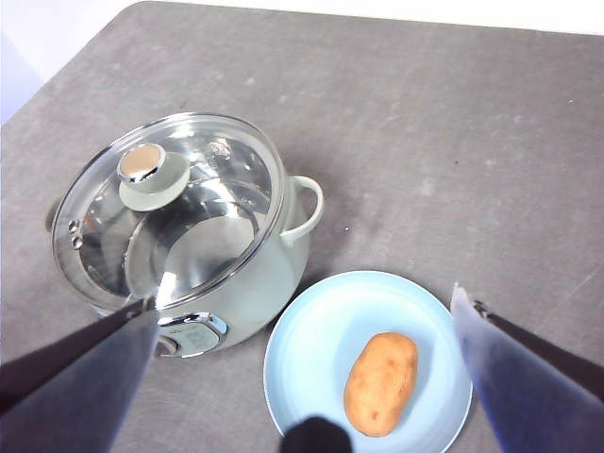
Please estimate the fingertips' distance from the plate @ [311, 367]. about 32.9 centimetres
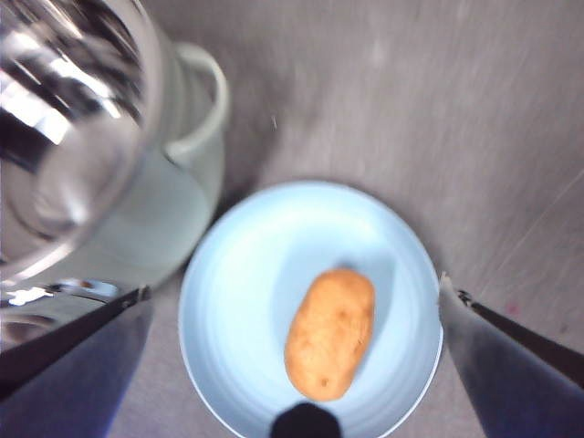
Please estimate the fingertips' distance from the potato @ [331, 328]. about 15.1 centimetres
